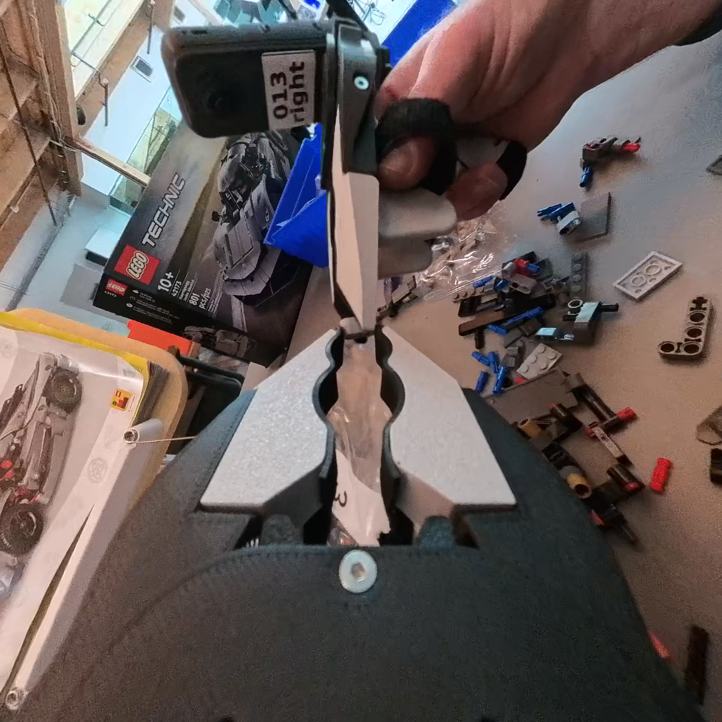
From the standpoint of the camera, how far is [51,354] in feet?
0.898

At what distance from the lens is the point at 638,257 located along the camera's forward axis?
0.177 meters

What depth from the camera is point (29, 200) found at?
15.528ft

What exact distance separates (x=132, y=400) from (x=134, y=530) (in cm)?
25.3

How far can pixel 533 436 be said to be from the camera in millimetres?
161

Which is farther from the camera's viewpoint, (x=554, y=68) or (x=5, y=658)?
(x=5, y=658)

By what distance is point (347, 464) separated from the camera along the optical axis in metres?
0.241

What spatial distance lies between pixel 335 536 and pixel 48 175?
24.889 feet

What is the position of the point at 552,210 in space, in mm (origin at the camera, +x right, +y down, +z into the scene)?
(142, -112, 225)

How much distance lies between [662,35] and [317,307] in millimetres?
413

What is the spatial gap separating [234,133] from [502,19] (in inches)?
5.87

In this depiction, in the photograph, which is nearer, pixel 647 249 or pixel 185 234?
pixel 647 249

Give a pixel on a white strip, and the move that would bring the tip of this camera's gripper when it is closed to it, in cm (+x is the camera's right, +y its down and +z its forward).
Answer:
[358, 505], offset (-0.2, 12.0, 6.8)

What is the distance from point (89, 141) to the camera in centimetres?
475.9

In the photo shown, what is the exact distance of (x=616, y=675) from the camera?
0.129ft

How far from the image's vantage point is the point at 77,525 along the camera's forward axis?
240mm

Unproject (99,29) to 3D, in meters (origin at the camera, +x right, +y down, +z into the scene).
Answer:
(-3.564, -4.518, 4.134)

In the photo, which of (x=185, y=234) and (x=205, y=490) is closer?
(x=205, y=490)
